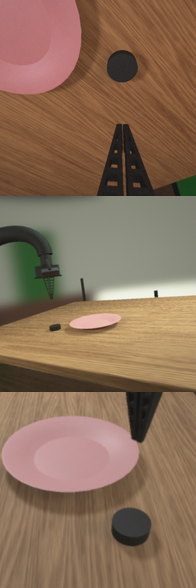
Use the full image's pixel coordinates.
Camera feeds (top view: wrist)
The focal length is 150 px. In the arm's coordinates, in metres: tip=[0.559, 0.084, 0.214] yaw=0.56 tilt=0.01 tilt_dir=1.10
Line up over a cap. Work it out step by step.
Cap: at (122, 66)
Spot straight below the gripper: (119, 72)
Gap right in the image ~ 0.004 m
Gap up in the image ~ 0.010 m
Image right, in the arm's axes = (cos(yaw), sin(yaw)) = (cos(0.56), sin(0.56)) = (0.847, 0.531)
Image up, in the arm's axes = (-sin(yaw), cos(yaw)) = (-0.531, 0.847)
Move = gap right * image right + gap up * image up = 0.004 * (0.847, 0.531) + 0.010 * (-0.531, 0.847) = (-0.002, 0.011) m
New position = tip + move = (0.559, 0.084) + (-0.002, 0.011) = (0.557, 0.095) m
Distance to move = sqrt((-0.002)**2 + 0.011**2) = 0.011 m
Lined up before the move (within 0.02 m)? 0.011 < 0.02, so yes
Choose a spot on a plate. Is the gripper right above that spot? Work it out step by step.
Plate: at (27, 44)
Spot straight below the gripper: (119, 72)
Gap right in the image ~ -0.153 m
Gap up in the image ~ 0.039 m
Image right, in the arm's axes = (cos(yaw), sin(yaw)) = (cos(0.56), sin(0.56)) = (0.847, 0.531)
Image up, in the arm's axes = (-sin(yaw), cos(yaw)) = (-0.531, 0.847)
Move = gap right * image right + gap up * image up = -0.153 * (0.847, 0.531) + 0.039 * (-0.531, 0.847) = (-0.150, -0.048) m
New position = tip + move = (0.559, 0.084) + (-0.150, -0.048) = (0.409, 0.036) m
Distance to move = sqrt((-0.150)**2 + (-0.048)**2) = 0.157 m
Lined up (within 0.02 m)? 0.157 >= 0.02, so no
